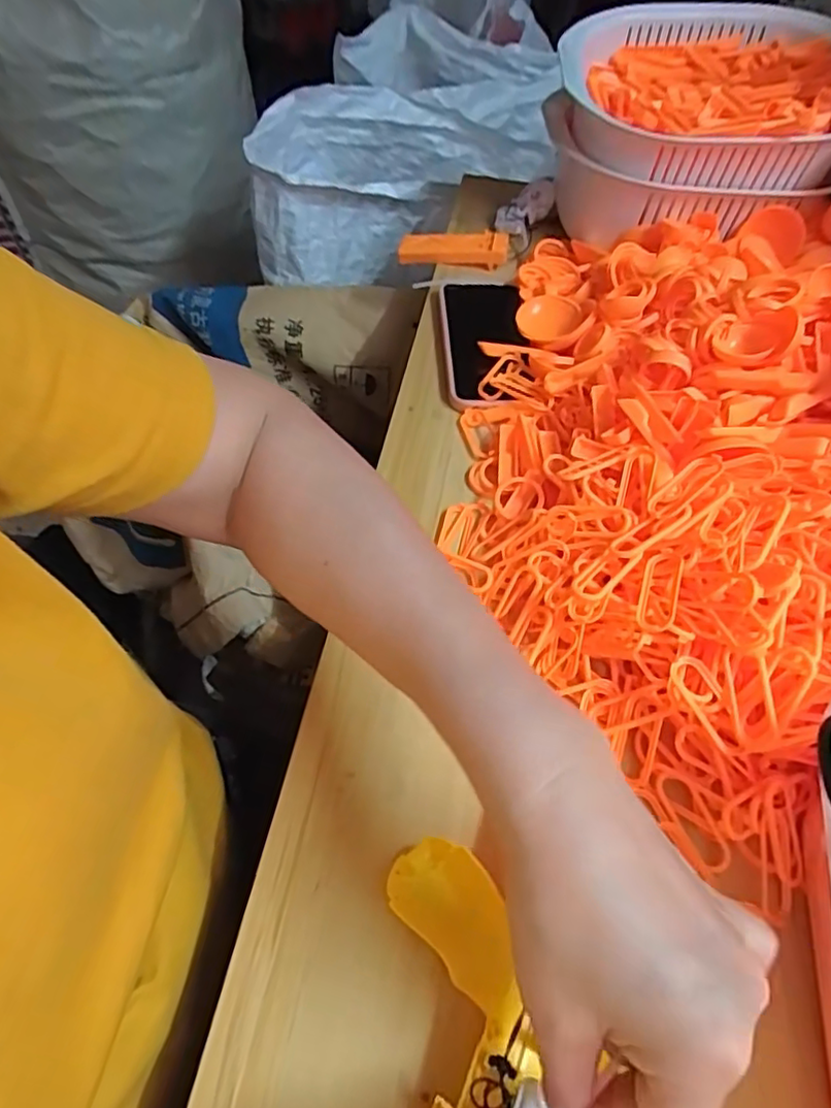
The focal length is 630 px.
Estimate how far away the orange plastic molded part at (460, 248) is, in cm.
64.2
